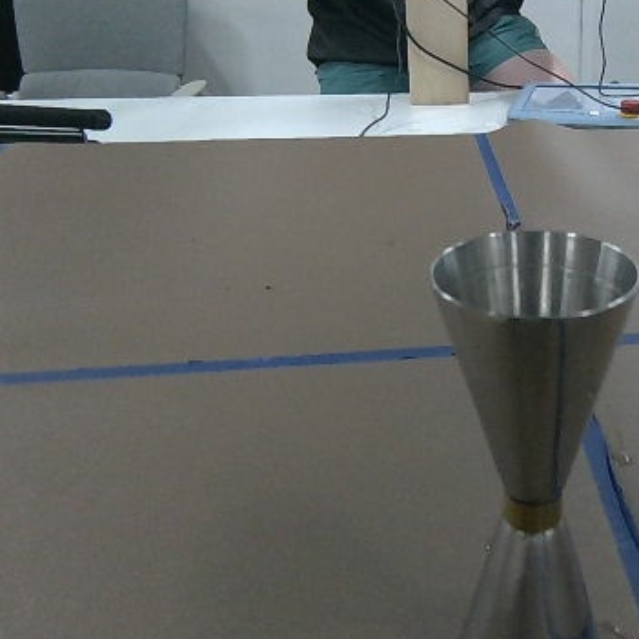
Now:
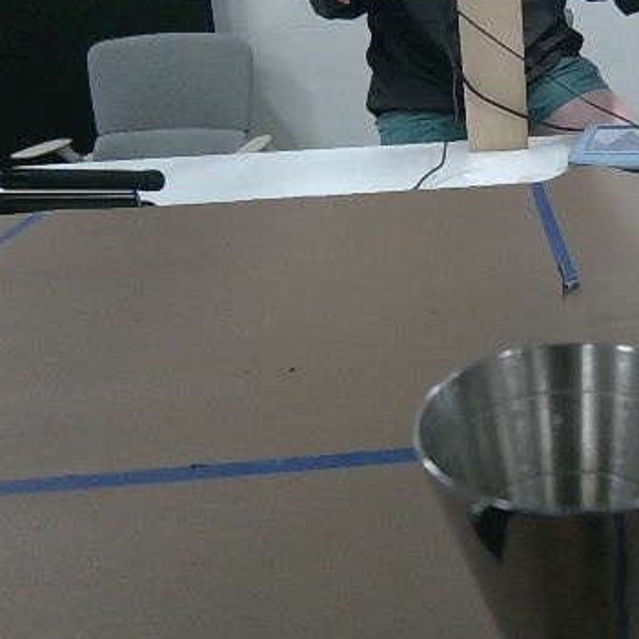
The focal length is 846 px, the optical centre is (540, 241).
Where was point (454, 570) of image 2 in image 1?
[421, 438]
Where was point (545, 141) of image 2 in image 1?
[484, 96]
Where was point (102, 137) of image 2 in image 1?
[29, 75]
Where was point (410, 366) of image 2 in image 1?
[374, 287]
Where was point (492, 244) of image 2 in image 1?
[442, 187]
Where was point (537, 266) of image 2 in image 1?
[484, 207]
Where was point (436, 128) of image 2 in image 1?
[377, 79]
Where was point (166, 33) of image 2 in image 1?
out of view
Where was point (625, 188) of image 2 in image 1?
[562, 141]
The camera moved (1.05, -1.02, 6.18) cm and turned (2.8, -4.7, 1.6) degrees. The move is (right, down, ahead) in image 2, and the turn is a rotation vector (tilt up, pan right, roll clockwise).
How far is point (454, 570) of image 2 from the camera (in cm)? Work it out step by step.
Match in image 1: (421, 438)
Lens distortion: small
Without the rotation = (421, 438) rotated by (-2.8, 4.7, -1.6) degrees = (496, 483)
Parallax in y = 483 - 570 = -87 px
Pixels from centre = 483 - 241 = 242 px
Depth = (focal length * move down - pixels from centre * move ahead) / parallax = (846 * (-1.02) - 242 * 6.18) / (-87) = (-862.92 - 1495.56) / (-87) = -2358.48 / (-87) = 27.1 cm
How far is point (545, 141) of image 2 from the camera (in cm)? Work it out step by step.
Match in image 1: (484, 96)
Lens distortion: small
Without the rotation = (484, 96) rotated by (-2.8, 4.7, -1.6) degrees = (550, 139)
Parallax in x = 550 - 545 = 5 px, too small to triangulate
Depth ≈ 137.7 cm
